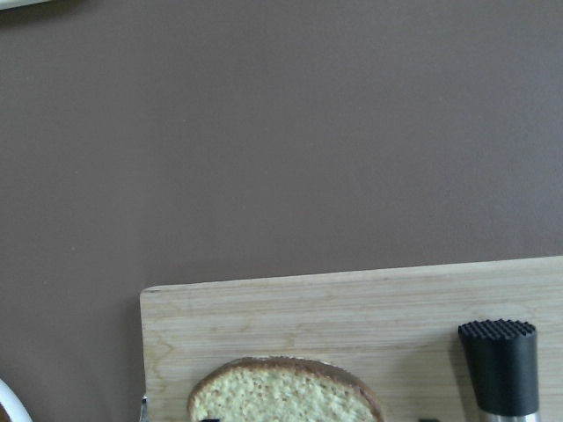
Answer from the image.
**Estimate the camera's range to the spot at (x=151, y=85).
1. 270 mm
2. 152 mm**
1

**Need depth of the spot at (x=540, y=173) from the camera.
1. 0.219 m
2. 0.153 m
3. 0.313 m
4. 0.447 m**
1

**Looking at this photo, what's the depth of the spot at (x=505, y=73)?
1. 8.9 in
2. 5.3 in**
1

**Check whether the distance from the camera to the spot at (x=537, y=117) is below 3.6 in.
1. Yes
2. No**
2

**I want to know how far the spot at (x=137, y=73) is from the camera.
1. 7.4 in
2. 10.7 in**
2

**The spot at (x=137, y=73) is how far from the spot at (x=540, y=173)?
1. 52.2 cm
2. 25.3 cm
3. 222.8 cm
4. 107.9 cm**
2

